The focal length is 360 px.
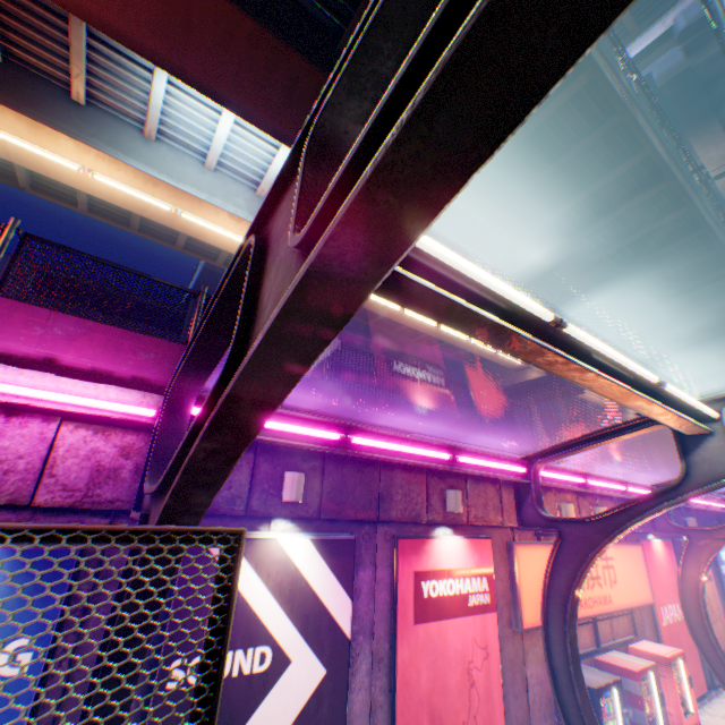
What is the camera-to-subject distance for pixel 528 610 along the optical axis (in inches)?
303

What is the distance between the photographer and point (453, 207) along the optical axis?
1132cm

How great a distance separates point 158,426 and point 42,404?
1.26 meters

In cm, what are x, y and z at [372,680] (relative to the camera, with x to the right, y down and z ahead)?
(15, 495, 564)

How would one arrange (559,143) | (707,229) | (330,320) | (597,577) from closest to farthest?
(330,320) → (597,577) → (559,143) → (707,229)

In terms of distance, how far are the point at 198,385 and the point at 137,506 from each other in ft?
4.87

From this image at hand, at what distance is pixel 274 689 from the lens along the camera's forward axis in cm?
471

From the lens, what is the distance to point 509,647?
747 centimetres

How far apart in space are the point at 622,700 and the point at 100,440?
10847 millimetres

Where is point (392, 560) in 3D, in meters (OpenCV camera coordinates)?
(0.53, 3.51, 6.43)

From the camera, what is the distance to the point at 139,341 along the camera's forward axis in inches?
201

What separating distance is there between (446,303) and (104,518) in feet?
15.3

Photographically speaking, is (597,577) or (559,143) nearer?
(597,577)

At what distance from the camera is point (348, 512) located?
6160mm

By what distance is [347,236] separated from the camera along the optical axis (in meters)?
1.25

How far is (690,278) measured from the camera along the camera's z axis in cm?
1644

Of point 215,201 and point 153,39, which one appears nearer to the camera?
point 153,39

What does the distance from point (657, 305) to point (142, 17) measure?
2294cm

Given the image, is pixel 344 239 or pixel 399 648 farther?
pixel 399 648

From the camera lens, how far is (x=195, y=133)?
36.6 ft

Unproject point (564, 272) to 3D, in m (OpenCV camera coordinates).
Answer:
(7.79, -3.47, 13.96)

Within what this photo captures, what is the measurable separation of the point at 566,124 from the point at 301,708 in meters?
14.5

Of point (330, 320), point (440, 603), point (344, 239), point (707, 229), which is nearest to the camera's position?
point (344, 239)
